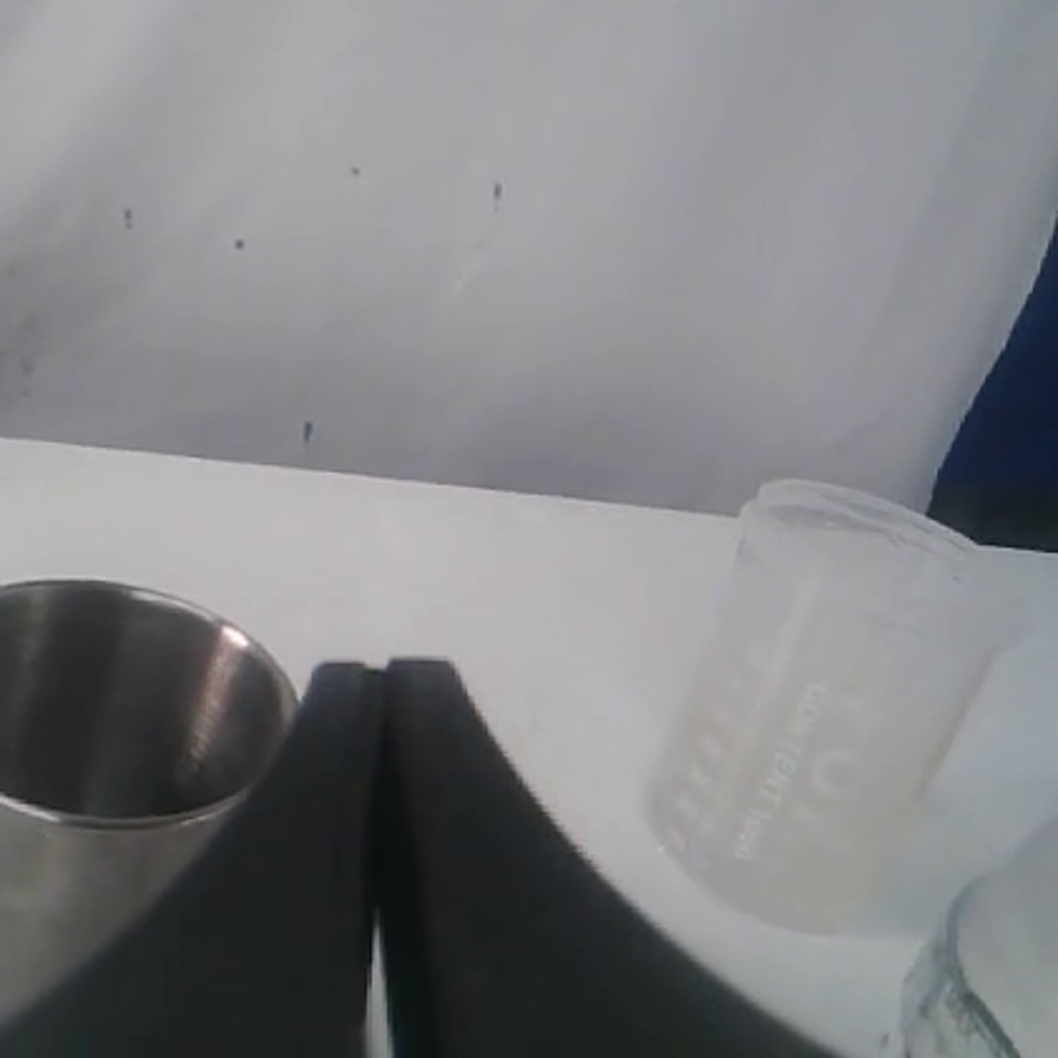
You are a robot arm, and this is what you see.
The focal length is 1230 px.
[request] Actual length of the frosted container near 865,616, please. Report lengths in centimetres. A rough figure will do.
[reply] My estimate is 16 cm.
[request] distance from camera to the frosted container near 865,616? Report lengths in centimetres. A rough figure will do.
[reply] That's 41 cm.
